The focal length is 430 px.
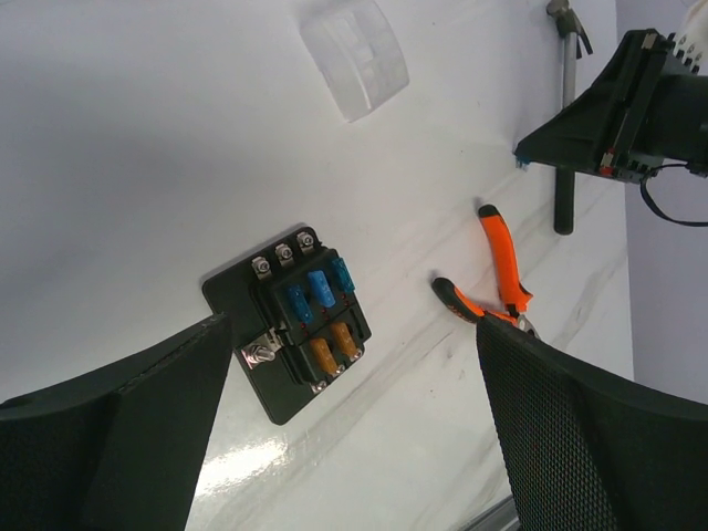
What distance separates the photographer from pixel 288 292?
209 mm

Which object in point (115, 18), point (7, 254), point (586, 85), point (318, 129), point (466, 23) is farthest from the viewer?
point (586, 85)

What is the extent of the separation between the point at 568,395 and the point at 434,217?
24.1 centimetres

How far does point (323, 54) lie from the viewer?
254mm

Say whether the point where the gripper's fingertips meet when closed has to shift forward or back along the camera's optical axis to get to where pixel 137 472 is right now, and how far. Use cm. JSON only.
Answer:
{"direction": "back", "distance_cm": 6.1}

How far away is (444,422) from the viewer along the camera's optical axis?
0.318 meters

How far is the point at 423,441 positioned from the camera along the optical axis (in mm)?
303

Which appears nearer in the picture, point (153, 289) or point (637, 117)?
point (153, 289)

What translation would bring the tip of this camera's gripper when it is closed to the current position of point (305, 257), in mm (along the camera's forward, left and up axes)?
(80, 19, 23)

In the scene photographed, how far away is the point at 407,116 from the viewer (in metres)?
0.303

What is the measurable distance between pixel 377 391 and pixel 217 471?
0.108m

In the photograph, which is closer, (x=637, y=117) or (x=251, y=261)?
(x=251, y=261)

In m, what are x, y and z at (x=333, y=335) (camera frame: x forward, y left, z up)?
(0.226, 0.011, -0.036)

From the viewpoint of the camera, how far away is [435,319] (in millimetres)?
316

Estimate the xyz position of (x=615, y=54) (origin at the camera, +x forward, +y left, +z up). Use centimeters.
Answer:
(31.0, -18.9, 15.4)

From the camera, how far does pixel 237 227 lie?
217mm

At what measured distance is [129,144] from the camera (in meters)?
0.185

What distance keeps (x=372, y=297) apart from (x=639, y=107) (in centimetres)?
22.7

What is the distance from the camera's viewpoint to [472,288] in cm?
34.8

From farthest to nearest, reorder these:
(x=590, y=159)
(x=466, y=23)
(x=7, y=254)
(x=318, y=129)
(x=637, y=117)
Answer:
(x=466, y=23), (x=590, y=159), (x=637, y=117), (x=318, y=129), (x=7, y=254)

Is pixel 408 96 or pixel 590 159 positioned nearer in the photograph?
pixel 408 96

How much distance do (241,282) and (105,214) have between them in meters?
0.066

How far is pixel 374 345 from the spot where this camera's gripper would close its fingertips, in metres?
0.131

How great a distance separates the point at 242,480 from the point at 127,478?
145 mm

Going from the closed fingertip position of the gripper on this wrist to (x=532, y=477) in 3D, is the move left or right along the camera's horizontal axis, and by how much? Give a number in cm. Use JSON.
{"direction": "right", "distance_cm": 5.0}

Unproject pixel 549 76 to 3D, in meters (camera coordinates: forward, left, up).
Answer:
(0.448, -0.204, 0.199)

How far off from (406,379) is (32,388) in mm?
208
